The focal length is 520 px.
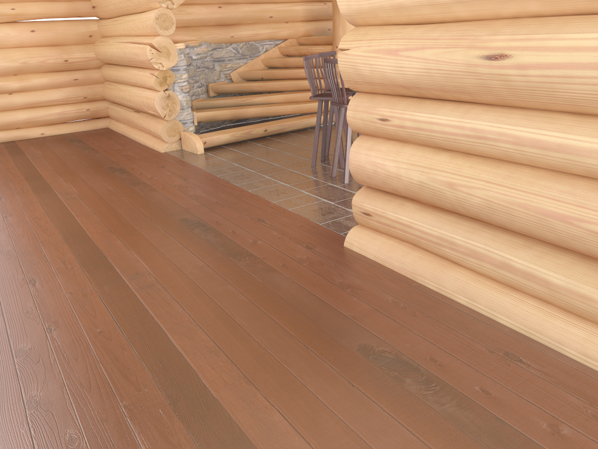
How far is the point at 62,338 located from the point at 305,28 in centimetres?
812

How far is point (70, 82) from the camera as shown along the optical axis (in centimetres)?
955

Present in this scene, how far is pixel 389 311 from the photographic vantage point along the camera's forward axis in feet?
10.4

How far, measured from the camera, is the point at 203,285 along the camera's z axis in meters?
3.62

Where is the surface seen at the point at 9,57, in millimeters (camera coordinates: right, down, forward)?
(-4960, -2858, 8876)

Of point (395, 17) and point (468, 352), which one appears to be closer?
point (468, 352)

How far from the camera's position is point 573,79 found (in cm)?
236

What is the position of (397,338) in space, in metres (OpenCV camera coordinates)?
(0.55, 0.63, 2.89)

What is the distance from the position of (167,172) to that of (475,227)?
4.44 metres

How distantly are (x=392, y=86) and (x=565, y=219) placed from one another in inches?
56.4

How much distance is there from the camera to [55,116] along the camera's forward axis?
9544mm

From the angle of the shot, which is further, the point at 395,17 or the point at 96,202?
the point at 96,202

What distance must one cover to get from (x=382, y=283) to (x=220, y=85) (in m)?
6.49

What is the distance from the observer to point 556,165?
260 cm

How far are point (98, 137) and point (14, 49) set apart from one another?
2.03m

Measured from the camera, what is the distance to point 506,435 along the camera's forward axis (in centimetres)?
219

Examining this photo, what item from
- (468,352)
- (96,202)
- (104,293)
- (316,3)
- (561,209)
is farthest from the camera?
(316,3)

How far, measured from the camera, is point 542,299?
2.86 meters

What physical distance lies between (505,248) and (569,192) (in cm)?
53

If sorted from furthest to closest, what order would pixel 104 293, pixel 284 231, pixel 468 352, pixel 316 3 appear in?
1. pixel 316 3
2. pixel 284 231
3. pixel 104 293
4. pixel 468 352

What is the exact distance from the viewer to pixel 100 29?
9418mm

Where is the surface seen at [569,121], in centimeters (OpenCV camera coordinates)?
(132, -50, 252)

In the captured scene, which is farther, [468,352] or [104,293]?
[104,293]
